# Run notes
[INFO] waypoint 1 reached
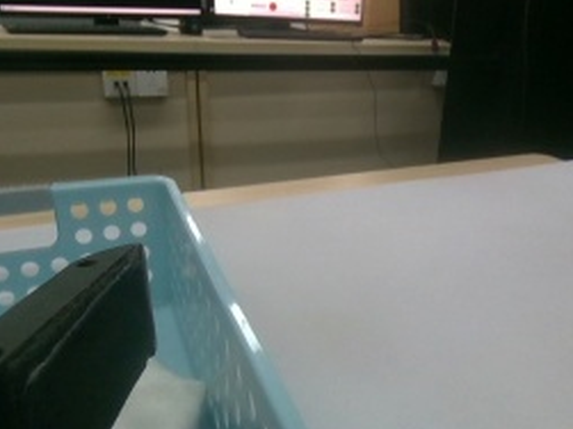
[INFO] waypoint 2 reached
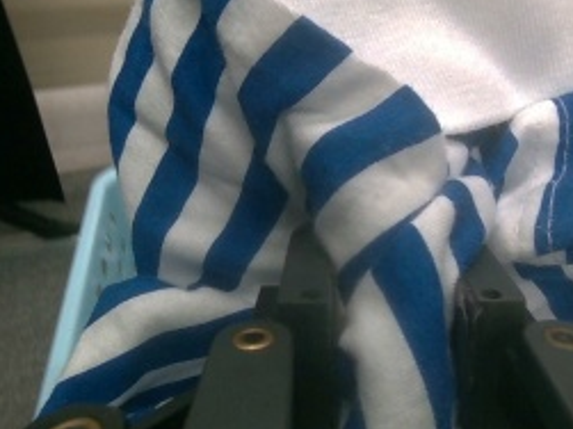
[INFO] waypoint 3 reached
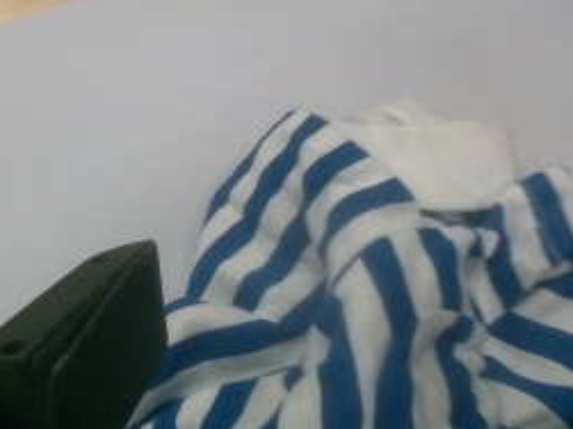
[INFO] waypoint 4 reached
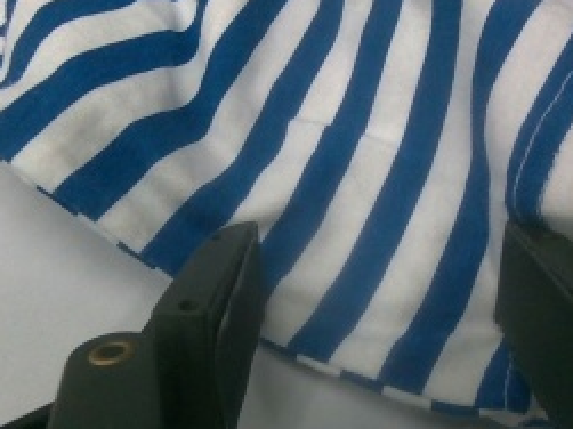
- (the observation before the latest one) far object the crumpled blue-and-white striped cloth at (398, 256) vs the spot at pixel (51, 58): The spot at pixel (51, 58).
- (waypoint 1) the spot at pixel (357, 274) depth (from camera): 0.4 m.
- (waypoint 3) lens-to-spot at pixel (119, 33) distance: 0.3 m.
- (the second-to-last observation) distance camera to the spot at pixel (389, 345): 0.1 m.
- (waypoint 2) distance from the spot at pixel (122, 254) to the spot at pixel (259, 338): 0.2 m.
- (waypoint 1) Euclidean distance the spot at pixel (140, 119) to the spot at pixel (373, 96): 0.8 m.
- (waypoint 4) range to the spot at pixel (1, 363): 0.1 m.
